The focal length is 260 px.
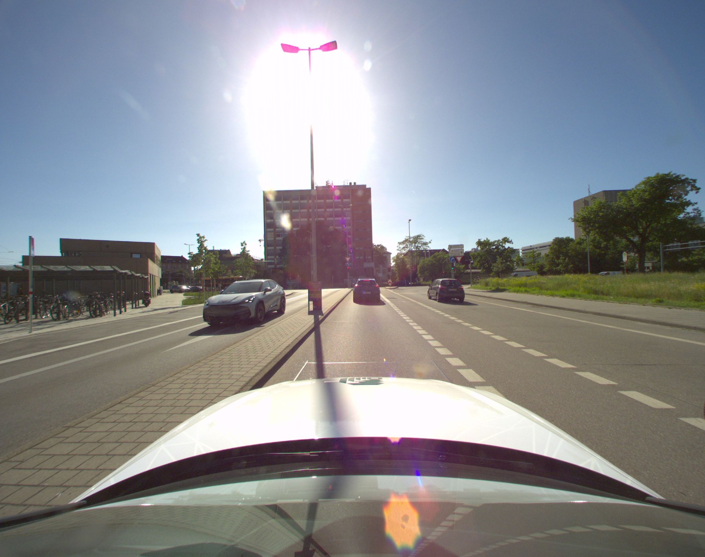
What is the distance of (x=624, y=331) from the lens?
24.5 feet

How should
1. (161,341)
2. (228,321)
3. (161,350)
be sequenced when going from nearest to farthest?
(161,350) < (161,341) < (228,321)

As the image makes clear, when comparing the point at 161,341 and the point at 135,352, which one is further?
the point at 161,341

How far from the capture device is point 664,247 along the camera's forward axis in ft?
207

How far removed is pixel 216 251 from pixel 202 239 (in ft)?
34.2

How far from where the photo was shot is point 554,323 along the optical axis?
8864 millimetres

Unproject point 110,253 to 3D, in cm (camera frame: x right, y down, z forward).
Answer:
(-3247, -301, 3468)

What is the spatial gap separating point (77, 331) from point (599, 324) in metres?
17.7

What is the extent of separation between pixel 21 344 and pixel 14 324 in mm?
7312

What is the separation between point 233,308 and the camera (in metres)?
9.07

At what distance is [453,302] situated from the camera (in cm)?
1661

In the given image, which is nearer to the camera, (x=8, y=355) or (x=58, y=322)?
(x=8, y=355)

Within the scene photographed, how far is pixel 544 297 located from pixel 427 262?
170ft

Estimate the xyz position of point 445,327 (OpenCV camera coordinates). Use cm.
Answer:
(278, 157, 834)

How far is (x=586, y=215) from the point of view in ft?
99.5

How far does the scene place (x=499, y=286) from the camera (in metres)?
27.4

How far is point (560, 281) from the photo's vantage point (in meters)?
21.0

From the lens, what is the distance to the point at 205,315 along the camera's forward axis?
13.1 meters

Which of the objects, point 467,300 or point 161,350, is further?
point 467,300

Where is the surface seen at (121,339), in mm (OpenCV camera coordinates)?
(-6873, 1809, 7688)

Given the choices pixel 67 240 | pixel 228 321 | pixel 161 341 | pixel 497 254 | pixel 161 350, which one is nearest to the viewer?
pixel 161 350

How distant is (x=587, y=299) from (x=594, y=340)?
35.7 feet

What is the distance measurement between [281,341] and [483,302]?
14.1 metres
